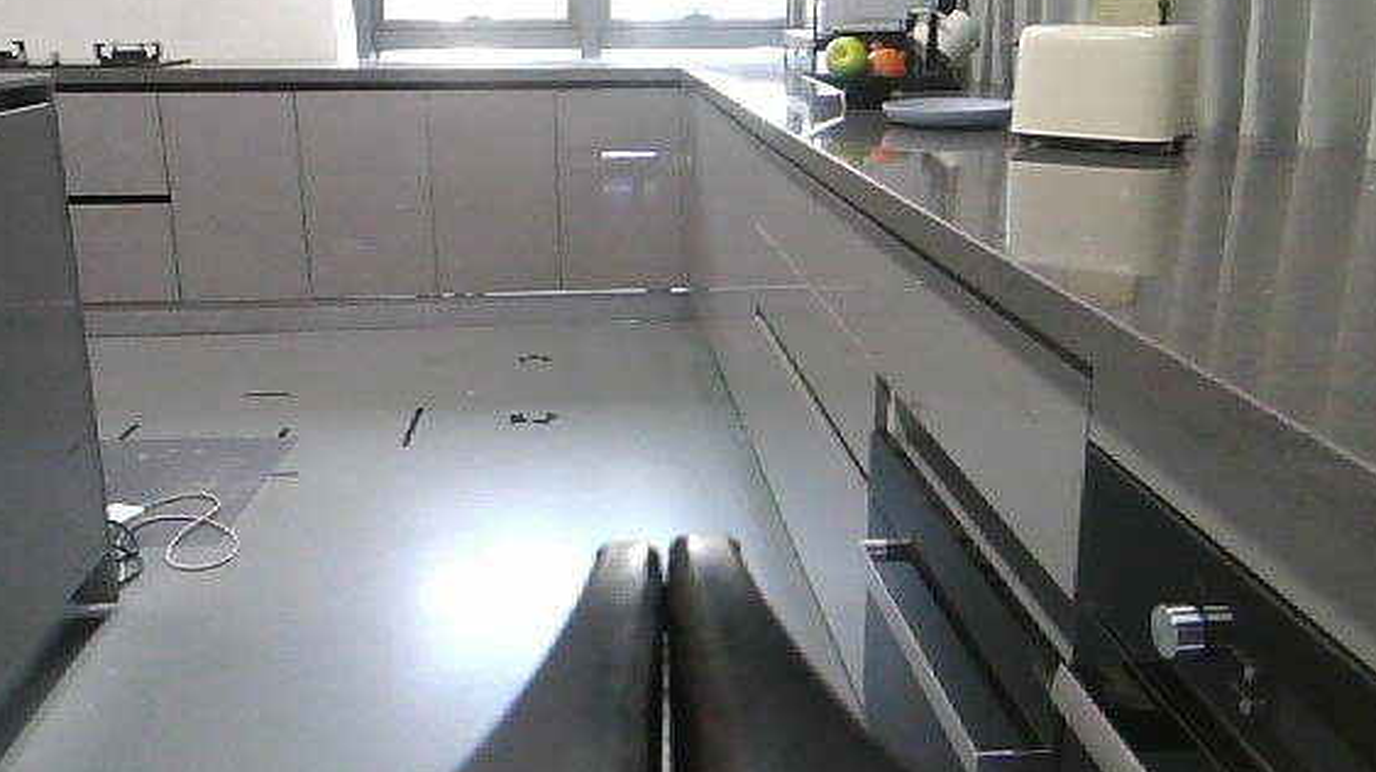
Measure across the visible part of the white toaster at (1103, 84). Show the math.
Physical size ≈ 15.0 cm
Endpoints: (1103, 28), (1103, 145)
Size in pixels = 145 - 28 = 117 px
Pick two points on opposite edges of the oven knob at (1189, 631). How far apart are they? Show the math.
Physical size ≈ 4.0 cm
Endpoints: (1152, 631), (1223, 631)
Size in pixels = 1223 - 1152 = 71 px
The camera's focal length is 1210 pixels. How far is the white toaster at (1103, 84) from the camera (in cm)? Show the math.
Depth = focal length × physical size / size in pixels = 1210 × 15.0 / 117 = 155.1 cm
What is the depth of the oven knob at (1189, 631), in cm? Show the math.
Depth = focal length × physical size / size in pixels = 1210 × 4.0 / 71 = 68.2 cm
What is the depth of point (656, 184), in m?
3.957
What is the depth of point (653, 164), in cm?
393.9
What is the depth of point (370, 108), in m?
3.826
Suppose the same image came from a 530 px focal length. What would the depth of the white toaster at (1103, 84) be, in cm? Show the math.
Depth = focal length × physical size / size in pixels = 530 × 15.0 / 117 = 67.9 cm
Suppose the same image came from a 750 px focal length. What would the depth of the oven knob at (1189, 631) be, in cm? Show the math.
Depth = focal length × physical size / size in pixels = 750 × 4.0 / 71 = 42.3 cm
